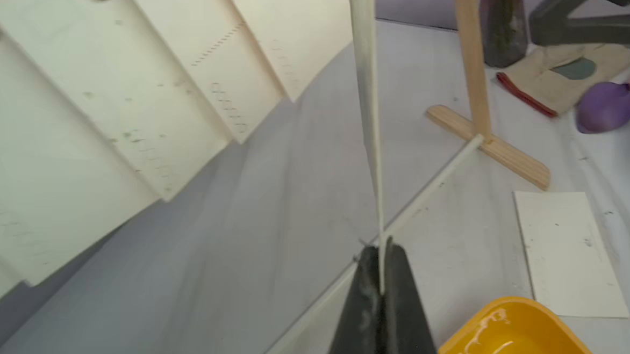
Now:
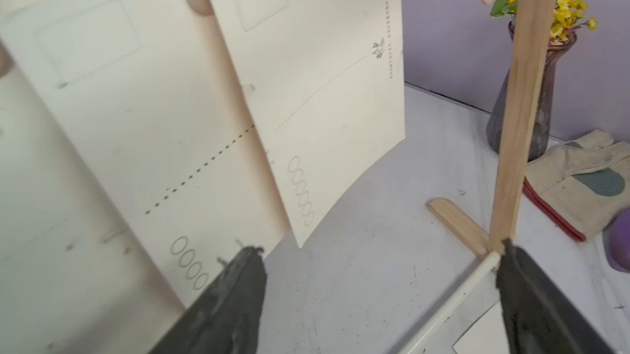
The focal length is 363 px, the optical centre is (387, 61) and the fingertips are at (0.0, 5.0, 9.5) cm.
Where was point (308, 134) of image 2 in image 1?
[285, 25]
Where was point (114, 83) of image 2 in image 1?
out of view
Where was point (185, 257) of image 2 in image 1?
[220, 95]
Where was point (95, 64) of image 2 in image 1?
out of view
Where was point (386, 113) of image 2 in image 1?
[336, 12]
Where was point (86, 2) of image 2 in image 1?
out of view
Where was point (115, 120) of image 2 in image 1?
[172, 13]
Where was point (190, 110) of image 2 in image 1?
[203, 8]
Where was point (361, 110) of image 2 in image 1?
[321, 11]
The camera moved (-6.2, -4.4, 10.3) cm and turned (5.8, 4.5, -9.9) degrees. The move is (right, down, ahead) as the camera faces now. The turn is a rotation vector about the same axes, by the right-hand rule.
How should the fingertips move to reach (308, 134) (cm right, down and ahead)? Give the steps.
Match in image 1: (285, 25)
Lens distortion: small, but non-square pixels can throw off triangulation
Depth: about 17.0 cm
Right of the camera: about -3.7 cm
Down from the camera: about 3.2 cm
Offset = (right, down, depth) - fingertips = (-3.7, 3.2, 17.0) - (0.0, 5.0, 9.5) = (-3.7, -1.8, 7.5) cm
Between the fingers? no
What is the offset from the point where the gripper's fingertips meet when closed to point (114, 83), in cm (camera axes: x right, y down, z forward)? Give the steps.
Match in image 1: out of view, so can't triangulate
Depth: about 10.3 cm
Right of the camera = (x - centre x) * depth / focal length = (114 - 387) * 10.3 / 363 = -7.7 cm
Down from the camera = (y - centre y) * depth / focal length = (83 - 61) * 10.3 / 363 = 0.6 cm
Offset = (right, down, depth) - fingertips = (-7.7, 0.6, 10.3) - (0.0, 5.0, 9.5) = (-7.7, -4.4, 0.8) cm
Between the fingers? no
